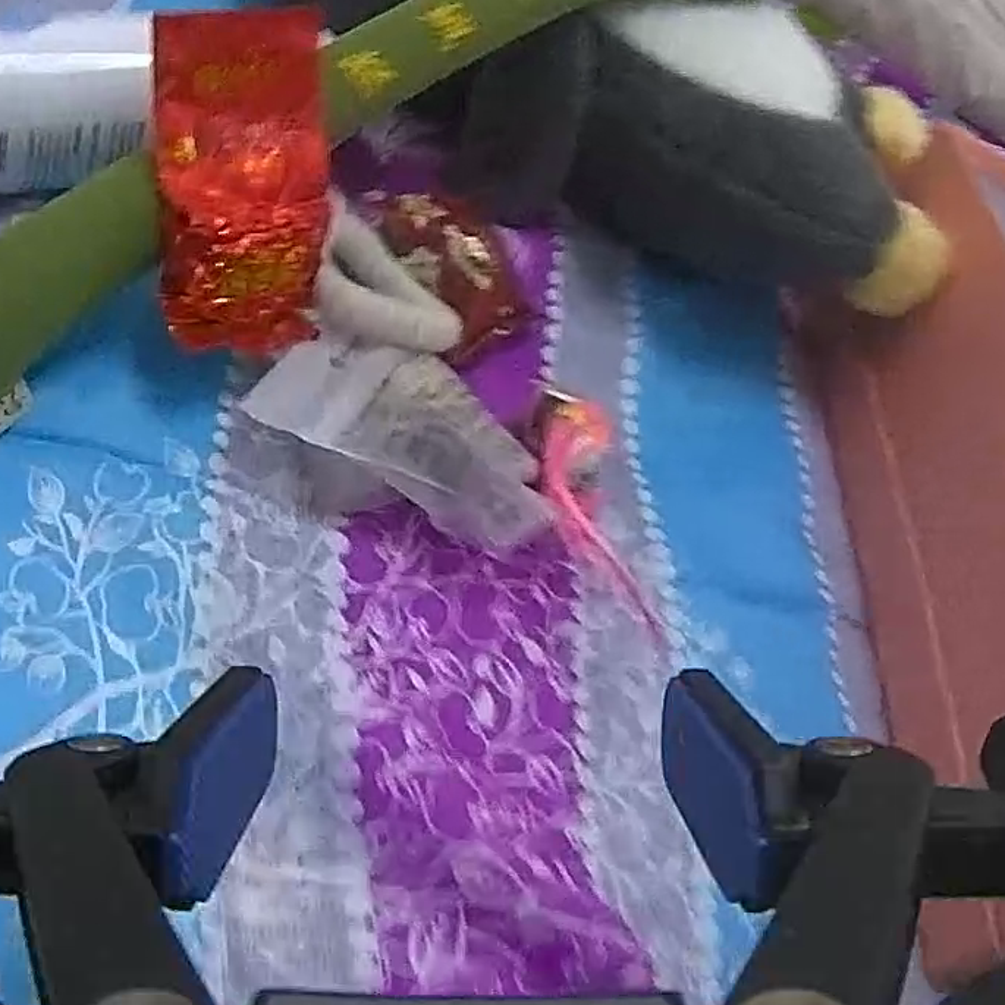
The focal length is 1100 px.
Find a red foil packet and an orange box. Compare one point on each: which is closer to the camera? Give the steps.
Red foil packet: at (241, 178), depth ≈ 30.9 cm
Orange box: at (960, 545), depth ≈ 38.2 cm
Comparison: 30.9 < 38.2
Closer to the camera: red foil packet
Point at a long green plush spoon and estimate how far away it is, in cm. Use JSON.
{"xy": [417, 46], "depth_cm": 34.5}
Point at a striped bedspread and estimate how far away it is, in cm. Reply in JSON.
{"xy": [123, 574], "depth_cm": 28.5}
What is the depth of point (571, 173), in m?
0.436
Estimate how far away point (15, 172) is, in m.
0.320
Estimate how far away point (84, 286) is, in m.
0.293
